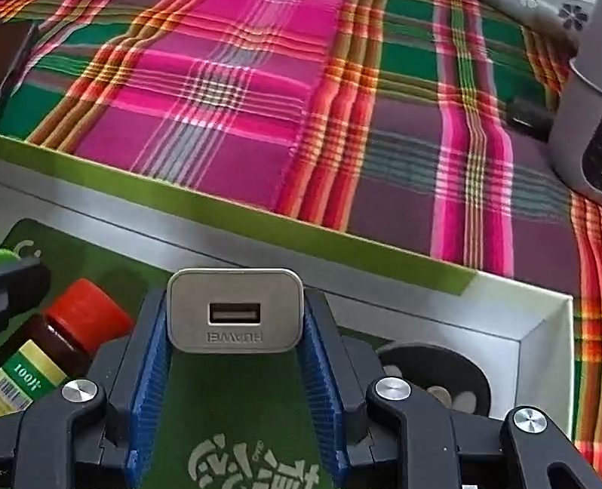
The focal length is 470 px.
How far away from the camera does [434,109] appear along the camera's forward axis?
0.233 m

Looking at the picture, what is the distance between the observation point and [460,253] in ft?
0.617

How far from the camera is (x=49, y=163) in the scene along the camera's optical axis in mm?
155

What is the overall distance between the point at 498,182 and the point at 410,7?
17.5cm

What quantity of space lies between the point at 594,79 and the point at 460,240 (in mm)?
95

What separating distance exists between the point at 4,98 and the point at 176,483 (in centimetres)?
21.2

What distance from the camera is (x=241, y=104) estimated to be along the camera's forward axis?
0.223 m

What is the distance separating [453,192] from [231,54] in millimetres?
145

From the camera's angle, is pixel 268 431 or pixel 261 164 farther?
pixel 261 164

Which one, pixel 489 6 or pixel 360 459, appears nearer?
pixel 360 459

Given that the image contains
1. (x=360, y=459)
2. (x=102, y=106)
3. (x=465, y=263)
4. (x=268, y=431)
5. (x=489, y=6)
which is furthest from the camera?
(x=489, y=6)

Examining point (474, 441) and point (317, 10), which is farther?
point (317, 10)

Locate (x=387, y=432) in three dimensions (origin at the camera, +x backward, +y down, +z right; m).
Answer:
(-0.080, 0.035, 0.017)

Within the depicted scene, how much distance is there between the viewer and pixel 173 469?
129 millimetres

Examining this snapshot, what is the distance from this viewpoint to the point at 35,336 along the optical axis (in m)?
0.116

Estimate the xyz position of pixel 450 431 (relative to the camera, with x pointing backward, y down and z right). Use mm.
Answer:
(-75, 33, 27)

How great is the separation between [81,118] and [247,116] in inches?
3.32

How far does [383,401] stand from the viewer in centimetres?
8.2

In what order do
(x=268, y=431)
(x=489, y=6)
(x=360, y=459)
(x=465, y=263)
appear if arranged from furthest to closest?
(x=489, y=6), (x=465, y=263), (x=268, y=431), (x=360, y=459)

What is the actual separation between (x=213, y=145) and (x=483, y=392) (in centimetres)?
15.4

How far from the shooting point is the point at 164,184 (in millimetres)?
146

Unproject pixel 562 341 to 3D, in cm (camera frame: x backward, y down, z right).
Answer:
(-13.3, 3.4, 8.6)

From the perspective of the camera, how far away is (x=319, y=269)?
0.520ft
